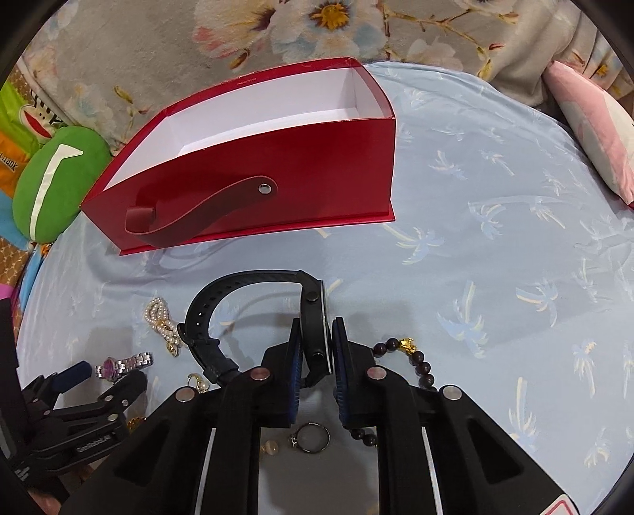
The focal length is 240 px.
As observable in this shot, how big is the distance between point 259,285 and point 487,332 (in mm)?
171

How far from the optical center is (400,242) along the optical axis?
0.186 m

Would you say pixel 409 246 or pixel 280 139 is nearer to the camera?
pixel 280 139

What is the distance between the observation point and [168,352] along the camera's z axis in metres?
0.162

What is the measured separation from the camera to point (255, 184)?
0.169 meters

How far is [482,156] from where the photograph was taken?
0.784 ft

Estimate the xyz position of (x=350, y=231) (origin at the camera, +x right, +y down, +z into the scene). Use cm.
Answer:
(2.6, -2.9, 20.0)

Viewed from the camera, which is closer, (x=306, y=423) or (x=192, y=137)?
(x=306, y=423)

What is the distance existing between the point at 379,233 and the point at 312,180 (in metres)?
0.068

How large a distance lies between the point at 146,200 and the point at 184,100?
25.3 centimetres

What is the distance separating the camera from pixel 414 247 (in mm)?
182

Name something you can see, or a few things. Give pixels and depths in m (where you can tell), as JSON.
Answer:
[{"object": "pink pillow", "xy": [594, 126]}, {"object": "black watch", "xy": [253, 317], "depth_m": 0.170}, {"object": "silver ring", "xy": [311, 438]}, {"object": "red box", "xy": [258, 178], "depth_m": 0.165}, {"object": "dark bead bracelet", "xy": [416, 364]}]

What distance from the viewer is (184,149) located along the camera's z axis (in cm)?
35.9

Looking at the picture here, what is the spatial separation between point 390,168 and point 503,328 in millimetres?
140

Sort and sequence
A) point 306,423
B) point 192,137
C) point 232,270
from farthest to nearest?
point 192,137, point 232,270, point 306,423

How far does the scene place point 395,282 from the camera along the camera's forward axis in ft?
0.550

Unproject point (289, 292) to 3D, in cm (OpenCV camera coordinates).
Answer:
(-2.1, 1.9, 17.7)

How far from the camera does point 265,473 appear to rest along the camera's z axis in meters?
0.107
